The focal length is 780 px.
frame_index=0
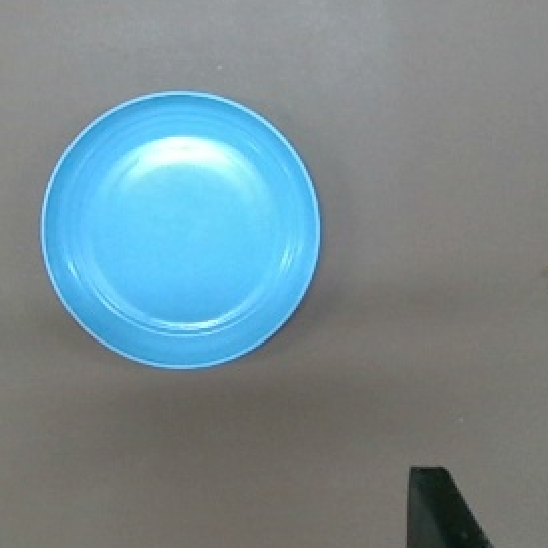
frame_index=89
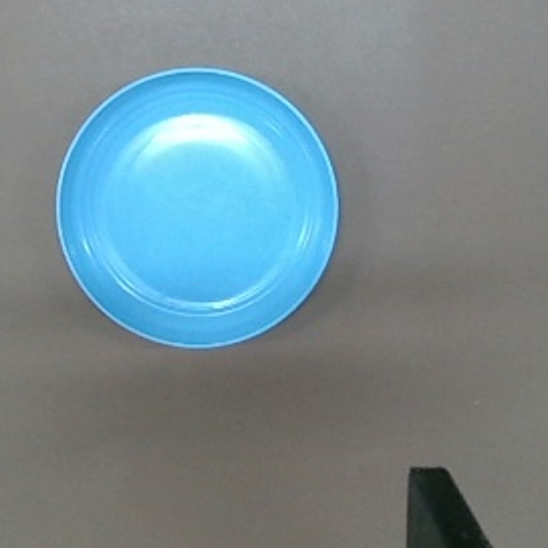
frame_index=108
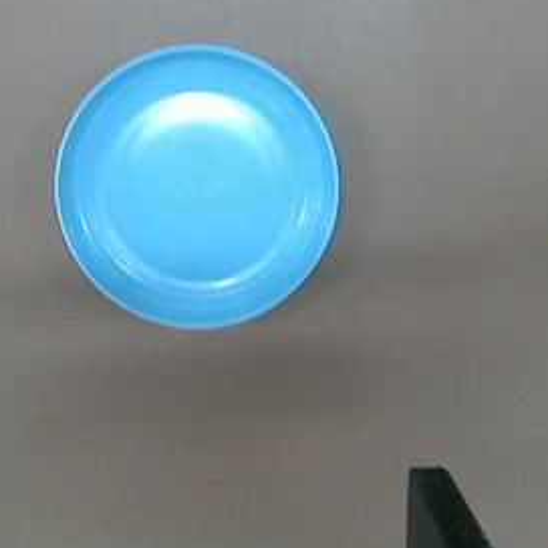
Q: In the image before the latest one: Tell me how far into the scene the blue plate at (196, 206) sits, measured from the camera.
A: Roughly 567 millimeters
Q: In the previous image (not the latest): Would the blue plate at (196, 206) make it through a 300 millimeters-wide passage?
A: Yes
